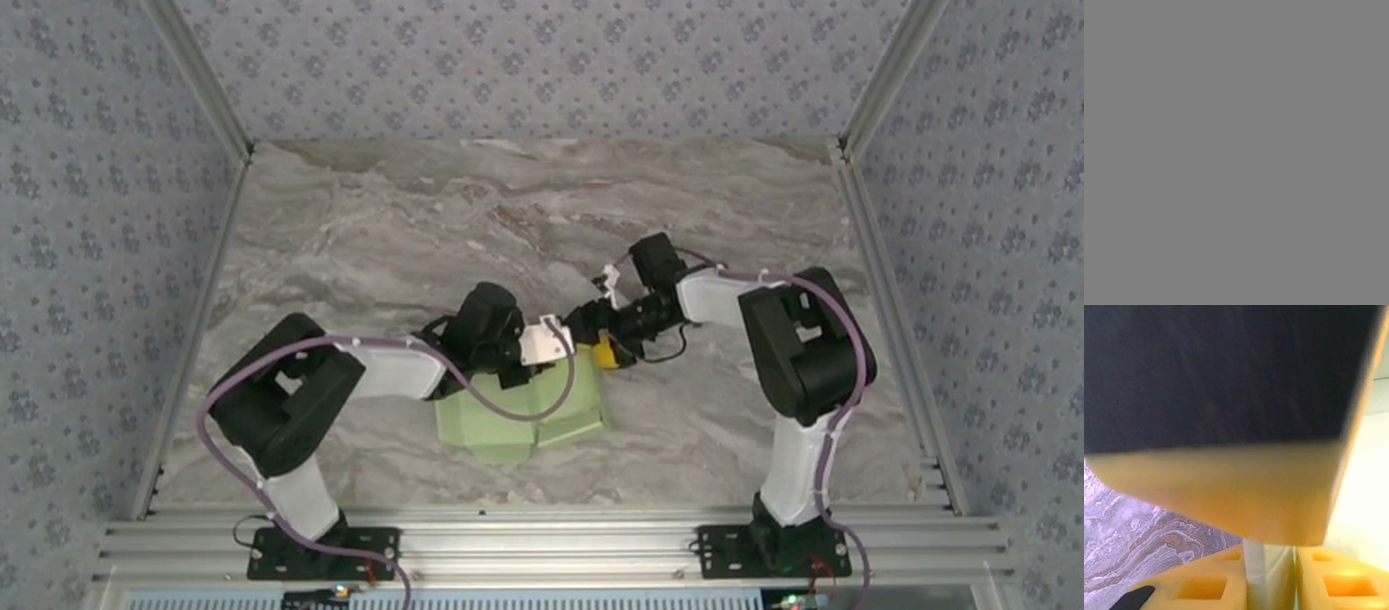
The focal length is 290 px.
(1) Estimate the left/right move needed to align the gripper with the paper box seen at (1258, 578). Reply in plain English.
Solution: Close to 0.4cm to the left.
